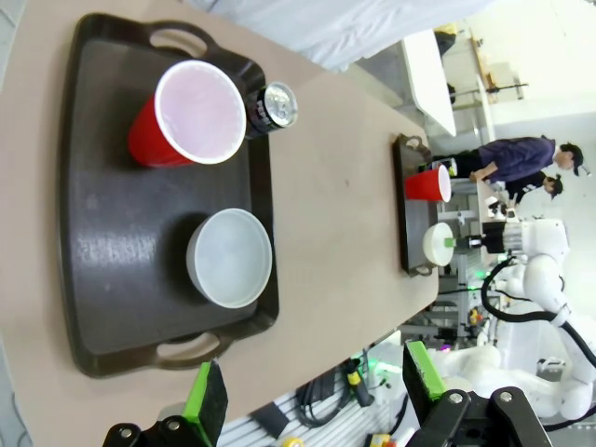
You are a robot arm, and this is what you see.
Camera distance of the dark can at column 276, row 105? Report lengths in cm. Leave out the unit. 45.8
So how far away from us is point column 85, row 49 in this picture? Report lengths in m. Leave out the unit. 0.292
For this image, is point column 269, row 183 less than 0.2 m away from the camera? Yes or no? no
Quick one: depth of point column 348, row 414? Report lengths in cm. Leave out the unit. 102.0
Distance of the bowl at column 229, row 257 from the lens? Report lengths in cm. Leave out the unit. 43.2
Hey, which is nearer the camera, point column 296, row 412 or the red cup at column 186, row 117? red cup at column 186, row 117
